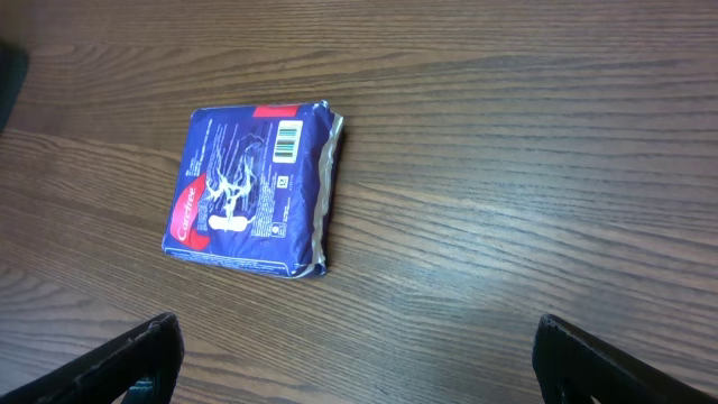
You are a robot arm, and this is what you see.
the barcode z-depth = 0.267 m
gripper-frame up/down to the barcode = 0.009 m up
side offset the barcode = 0.049 m left
